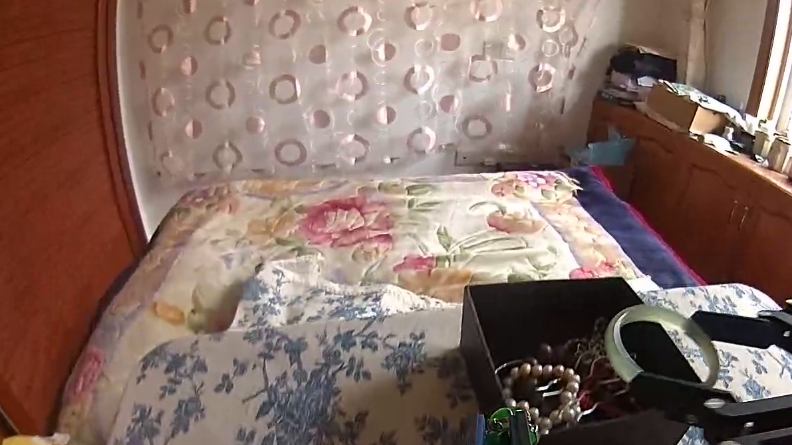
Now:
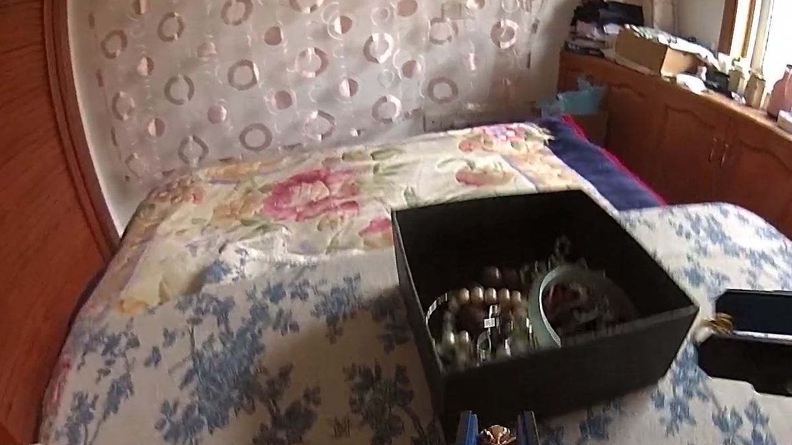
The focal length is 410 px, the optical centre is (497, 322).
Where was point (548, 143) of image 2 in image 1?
[577, 194]
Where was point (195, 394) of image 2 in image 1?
[273, 426]
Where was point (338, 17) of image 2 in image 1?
[383, 44]
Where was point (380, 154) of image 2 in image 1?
[415, 189]
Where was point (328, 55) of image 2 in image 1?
[369, 80]
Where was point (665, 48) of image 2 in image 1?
[695, 106]
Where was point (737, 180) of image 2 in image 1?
[753, 242]
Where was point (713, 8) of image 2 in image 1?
[744, 67]
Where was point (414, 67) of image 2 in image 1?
[452, 102]
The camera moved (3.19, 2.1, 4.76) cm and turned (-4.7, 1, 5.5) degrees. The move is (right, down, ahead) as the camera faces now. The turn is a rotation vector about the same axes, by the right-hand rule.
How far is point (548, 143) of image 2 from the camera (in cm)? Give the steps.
In image 1: (577, 194)
Lens distortion: too large to triangulate
Estimated depth ≈ 124.4 cm
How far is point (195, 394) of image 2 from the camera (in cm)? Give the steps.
In image 1: (273, 426)
Lens distortion: too large to triangulate
Estimated depth ≈ 19.1 cm
